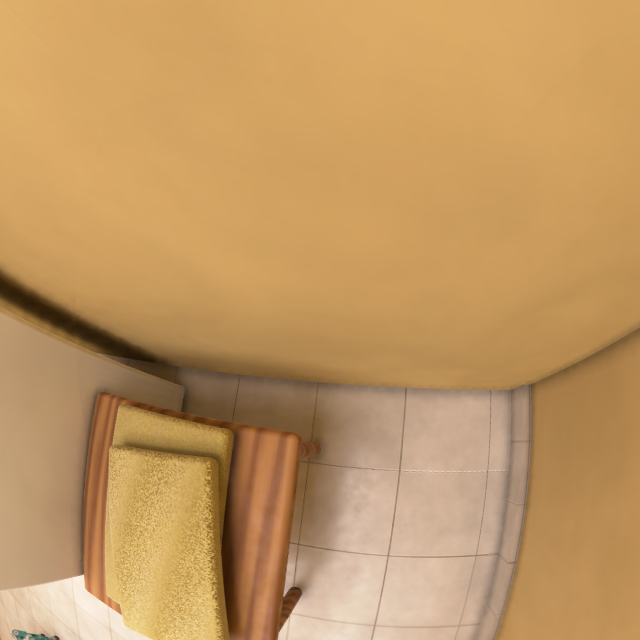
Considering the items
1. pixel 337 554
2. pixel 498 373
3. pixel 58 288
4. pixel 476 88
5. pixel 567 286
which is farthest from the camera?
pixel 337 554

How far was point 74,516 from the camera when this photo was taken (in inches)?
21.35

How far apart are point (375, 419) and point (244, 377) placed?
49.6 centimetres

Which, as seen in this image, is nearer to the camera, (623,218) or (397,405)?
(623,218)

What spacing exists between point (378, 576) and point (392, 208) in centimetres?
108.0

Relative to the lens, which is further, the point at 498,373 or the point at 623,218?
the point at 498,373

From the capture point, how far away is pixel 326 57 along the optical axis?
0.126m

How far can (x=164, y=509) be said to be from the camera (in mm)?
467

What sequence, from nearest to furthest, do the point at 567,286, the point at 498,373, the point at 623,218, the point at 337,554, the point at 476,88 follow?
the point at 476,88, the point at 623,218, the point at 567,286, the point at 498,373, the point at 337,554

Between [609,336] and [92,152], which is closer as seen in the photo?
[92,152]

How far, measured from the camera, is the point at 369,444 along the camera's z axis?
3.116 ft

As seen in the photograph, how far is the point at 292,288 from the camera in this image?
40.1 cm

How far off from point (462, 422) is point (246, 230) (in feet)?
3.049

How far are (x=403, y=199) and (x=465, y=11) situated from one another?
5.98 inches

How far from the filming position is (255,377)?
3.640 feet

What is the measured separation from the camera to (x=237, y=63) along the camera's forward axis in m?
0.130

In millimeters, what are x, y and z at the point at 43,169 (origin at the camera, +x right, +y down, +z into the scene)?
(-273, -149, 195)

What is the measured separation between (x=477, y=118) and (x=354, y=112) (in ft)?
0.250

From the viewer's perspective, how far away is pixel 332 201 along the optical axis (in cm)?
24.1

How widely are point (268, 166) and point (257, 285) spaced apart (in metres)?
0.210

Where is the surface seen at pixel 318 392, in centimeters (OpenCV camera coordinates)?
(-0.5, 24.8, 104.7)

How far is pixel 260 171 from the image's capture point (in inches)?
8.47

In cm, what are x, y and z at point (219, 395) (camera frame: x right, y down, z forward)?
(-37.9, 28.4, 110.8)
